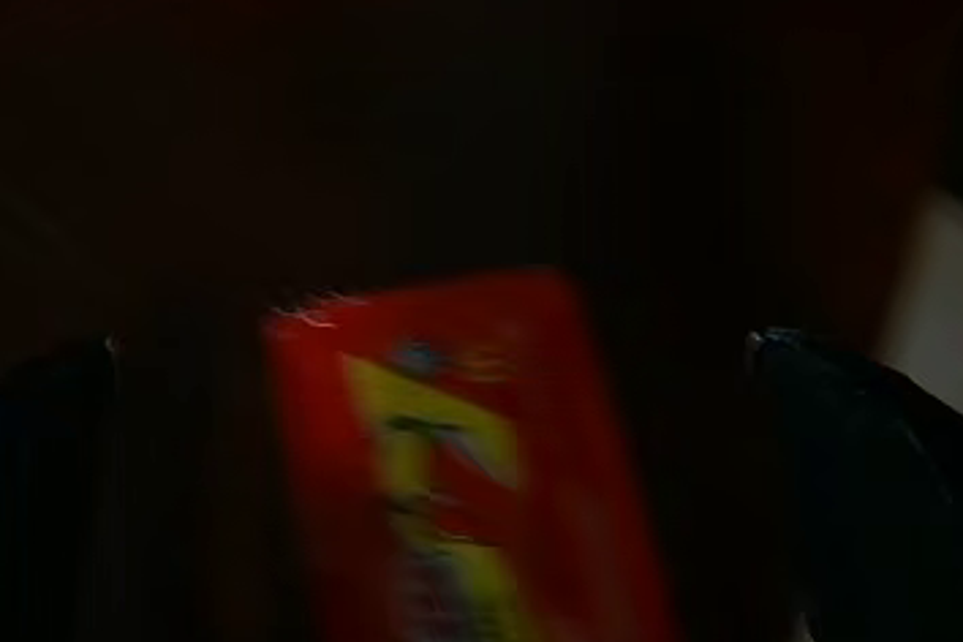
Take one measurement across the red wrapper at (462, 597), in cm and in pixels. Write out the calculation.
True size ≈ 3.2 cm
Edges: (320, 625), (657, 560)
Size in the image = sqrt((657 - 320)^2 + (625 - 560)^2) = 343 px
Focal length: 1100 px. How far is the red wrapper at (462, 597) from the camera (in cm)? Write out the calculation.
Depth = focal length * true size / size in the image = 1100 * 3.2 / 343 = 10.3 cm
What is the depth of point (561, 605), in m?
0.102
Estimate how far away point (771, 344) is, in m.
0.117
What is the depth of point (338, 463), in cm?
11.0
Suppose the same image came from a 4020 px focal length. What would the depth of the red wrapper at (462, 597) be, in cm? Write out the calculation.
Depth = focal length * true size / size in the image = 4020 * 3.2 / 343 = 37.5 cm
